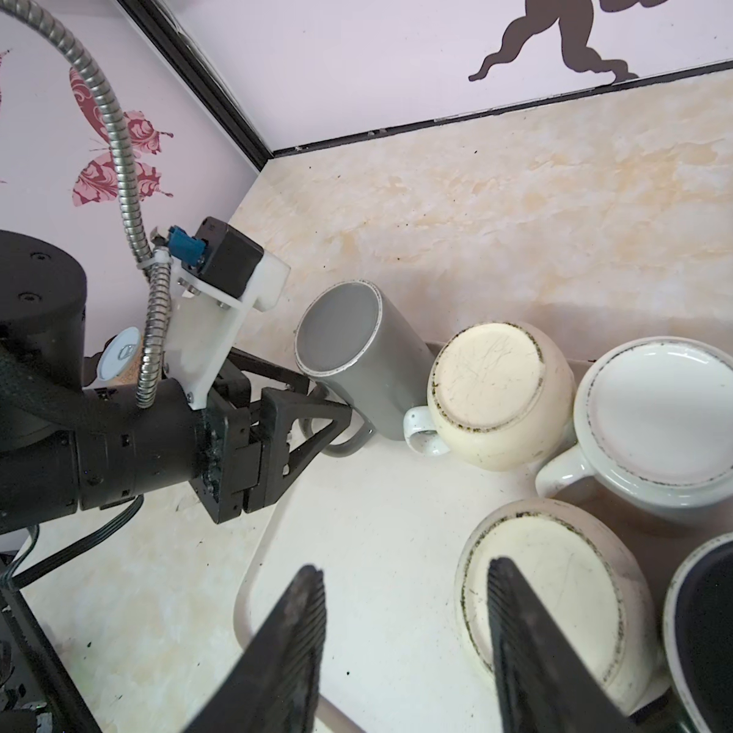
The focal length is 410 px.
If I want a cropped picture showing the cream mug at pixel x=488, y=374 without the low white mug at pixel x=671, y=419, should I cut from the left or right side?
Right
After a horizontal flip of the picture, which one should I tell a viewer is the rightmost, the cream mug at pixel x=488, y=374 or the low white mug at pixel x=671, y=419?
The cream mug
